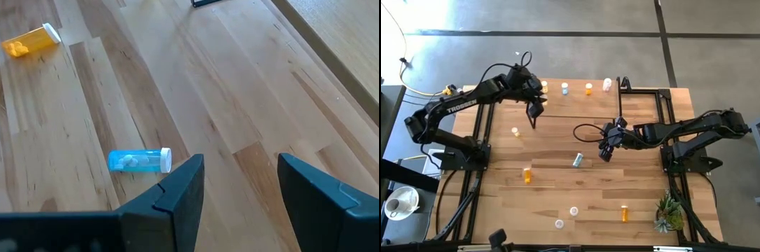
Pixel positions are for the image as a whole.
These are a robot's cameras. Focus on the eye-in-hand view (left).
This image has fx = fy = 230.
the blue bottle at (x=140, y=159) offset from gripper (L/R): Left by 99 mm
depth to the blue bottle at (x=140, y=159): 248 mm
